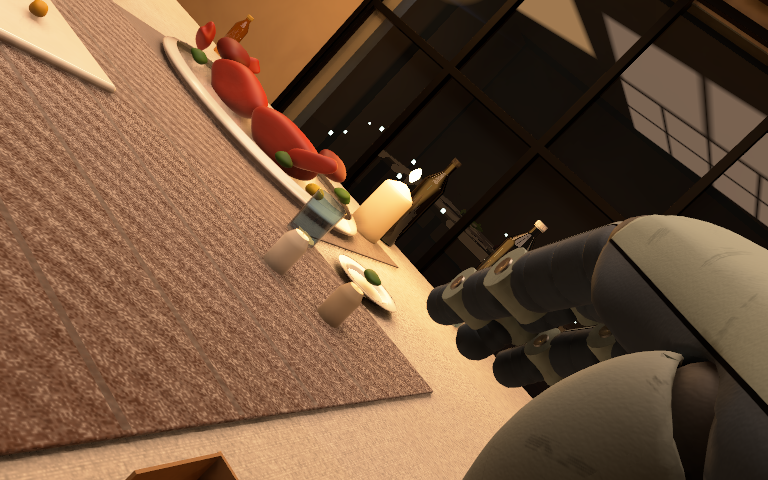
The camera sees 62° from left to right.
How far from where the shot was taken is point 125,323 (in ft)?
2.084

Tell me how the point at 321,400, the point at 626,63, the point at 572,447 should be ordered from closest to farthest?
the point at 572,447 → the point at 321,400 → the point at 626,63

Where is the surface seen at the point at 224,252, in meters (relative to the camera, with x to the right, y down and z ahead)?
(-0.244, 0.019, 0.973)

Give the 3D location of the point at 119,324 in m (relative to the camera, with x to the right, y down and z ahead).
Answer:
(-0.260, 0.083, 0.626)

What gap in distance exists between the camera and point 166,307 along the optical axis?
28.30 inches

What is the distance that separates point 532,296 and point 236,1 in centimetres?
486.7

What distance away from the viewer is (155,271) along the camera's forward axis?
76.4 centimetres

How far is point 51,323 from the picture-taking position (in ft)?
1.813

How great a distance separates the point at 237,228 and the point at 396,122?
2834 millimetres

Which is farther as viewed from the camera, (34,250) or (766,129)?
(766,129)

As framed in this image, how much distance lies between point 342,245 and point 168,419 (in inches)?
41.07

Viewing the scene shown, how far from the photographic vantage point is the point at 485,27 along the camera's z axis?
371.0 centimetres

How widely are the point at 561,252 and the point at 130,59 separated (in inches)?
58.78

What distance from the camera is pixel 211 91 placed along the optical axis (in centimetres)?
179.5

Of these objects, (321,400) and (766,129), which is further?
(766,129)

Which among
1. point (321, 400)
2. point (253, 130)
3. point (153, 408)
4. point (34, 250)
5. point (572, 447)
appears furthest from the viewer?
point (253, 130)

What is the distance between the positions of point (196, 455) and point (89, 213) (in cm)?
33.8

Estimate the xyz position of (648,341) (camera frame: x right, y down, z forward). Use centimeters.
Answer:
(3.7, 1.4, 9.0)

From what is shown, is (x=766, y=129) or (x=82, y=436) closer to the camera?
(x=82, y=436)

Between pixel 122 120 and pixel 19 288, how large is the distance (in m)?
0.596

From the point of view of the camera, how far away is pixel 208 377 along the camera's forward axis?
0.673 metres

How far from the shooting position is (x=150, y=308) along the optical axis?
69.2 cm

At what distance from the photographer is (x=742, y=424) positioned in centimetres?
6.4
